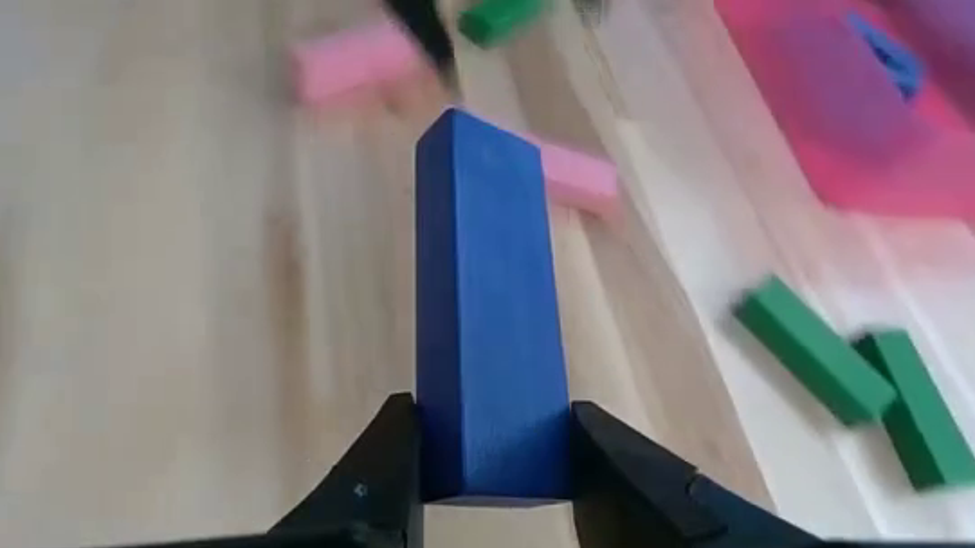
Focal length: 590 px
[request] Camera-to-blue block seen at (491, 287) range? Tell me briefly.
[reply] It's 10.4 centimetres away.
[request] In the camera on the hand, the blue block seen at (491, 287) is how much up or down from the gripper center line? Tell me briefly.
[reply] 2.5 centimetres up.
